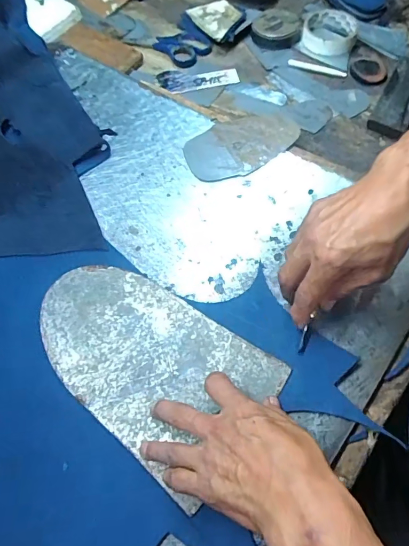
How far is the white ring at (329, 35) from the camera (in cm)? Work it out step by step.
Edge pixels: (302, 32), (356, 32)
Physical size ≈ 8.8 cm
Apparent size = 356 - 302 = 54 px
Focal length ≈ 400 px
Distance = focal length · physical size / apparent size = 400 · 8.8 / 54 = 65.2 cm
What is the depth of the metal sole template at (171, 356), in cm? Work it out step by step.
Edge pixels: (71, 270), (259, 400)
Physical size ≈ 22.6 cm
Apparent size = √((259 - 71)² + (400 - 270)²) = 229 px
Distance = focal length · physical size / apparent size = 400 · 22.6 / 229 = 39.5 cm
